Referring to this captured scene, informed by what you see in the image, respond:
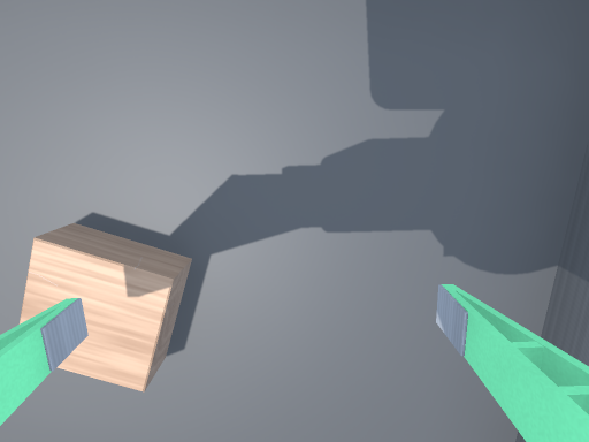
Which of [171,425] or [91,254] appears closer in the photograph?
[91,254]

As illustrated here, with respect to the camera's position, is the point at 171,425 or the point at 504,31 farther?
the point at 171,425

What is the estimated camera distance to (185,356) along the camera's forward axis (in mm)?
152

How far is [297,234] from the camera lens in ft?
0.46

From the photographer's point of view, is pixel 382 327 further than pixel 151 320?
Yes

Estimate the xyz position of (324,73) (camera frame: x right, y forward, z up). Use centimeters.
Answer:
(1.1, 12.8, 5.1)

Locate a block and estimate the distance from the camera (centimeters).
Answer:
(114,299), 12.2 centimeters

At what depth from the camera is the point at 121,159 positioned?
0.14m

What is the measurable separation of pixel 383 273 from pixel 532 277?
5.8cm

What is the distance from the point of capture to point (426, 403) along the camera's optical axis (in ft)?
0.51

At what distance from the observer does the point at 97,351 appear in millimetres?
126

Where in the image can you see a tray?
(303, 203)

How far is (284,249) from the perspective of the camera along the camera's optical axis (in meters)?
0.14

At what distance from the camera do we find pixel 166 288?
121 millimetres

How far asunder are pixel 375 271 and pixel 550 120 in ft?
0.27

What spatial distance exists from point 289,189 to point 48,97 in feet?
0.30

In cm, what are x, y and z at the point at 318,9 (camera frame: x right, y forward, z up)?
(0.8, 12.3, 7.1)

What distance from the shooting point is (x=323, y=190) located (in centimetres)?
13.6
